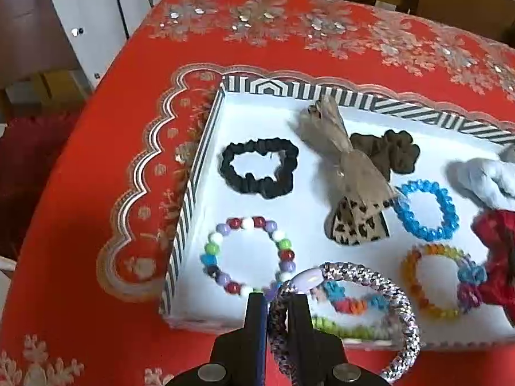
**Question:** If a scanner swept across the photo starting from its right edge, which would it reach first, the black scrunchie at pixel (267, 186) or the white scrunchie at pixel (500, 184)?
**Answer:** the white scrunchie

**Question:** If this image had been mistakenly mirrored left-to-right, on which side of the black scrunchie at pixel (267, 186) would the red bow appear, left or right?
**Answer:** left

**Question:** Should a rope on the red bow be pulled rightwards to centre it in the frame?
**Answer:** no

